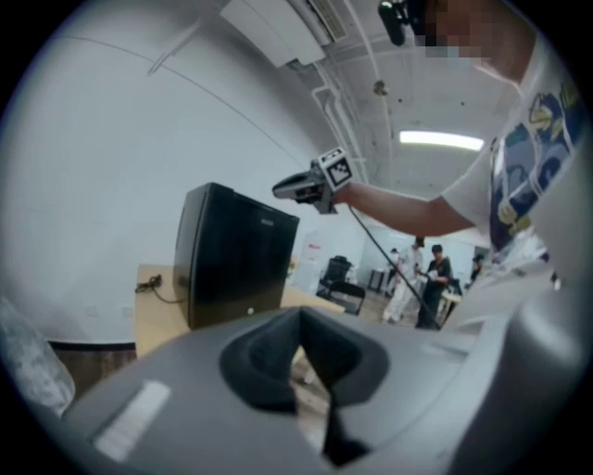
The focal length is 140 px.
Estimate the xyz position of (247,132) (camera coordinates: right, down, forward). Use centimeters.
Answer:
(-47.7, -99.8, 109.5)

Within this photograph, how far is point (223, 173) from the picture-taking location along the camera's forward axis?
1.03m

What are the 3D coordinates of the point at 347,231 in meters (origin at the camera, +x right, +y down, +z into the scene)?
(1.461, -0.179, 3.974)

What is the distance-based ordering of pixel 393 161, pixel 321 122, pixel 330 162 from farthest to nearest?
pixel 393 161 > pixel 321 122 > pixel 330 162

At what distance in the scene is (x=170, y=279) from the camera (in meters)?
0.61

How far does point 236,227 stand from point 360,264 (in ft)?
17.84

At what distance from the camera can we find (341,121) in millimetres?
1578

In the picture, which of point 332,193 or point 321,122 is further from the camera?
point 321,122

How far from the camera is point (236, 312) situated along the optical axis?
0.44 m

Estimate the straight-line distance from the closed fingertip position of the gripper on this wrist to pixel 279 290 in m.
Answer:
0.55

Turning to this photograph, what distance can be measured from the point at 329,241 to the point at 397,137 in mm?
2655

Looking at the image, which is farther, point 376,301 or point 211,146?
point 376,301

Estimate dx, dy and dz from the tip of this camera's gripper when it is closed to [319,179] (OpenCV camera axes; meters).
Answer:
(0.041, -0.188, 0.198)

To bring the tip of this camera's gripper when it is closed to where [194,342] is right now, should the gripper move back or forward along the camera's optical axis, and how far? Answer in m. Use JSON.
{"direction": "back", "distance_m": 0.063}

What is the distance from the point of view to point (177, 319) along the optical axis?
1.225 ft

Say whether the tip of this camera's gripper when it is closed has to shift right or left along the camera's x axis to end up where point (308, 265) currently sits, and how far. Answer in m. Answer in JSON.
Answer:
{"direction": "right", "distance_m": 0.138}

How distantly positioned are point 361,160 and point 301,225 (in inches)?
61.62

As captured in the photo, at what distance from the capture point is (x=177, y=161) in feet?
2.39

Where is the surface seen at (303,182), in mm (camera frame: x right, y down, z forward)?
(13, -136, 329)

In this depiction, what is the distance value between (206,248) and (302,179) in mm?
319

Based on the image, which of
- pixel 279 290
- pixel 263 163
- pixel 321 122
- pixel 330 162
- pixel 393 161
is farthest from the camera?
pixel 393 161

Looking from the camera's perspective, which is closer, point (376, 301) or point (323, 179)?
point (323, 179)

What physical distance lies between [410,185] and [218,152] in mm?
5091

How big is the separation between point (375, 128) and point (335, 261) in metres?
2.98

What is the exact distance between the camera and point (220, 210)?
1.157ft

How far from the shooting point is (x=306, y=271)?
205.5 cm

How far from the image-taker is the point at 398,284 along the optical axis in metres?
2.23
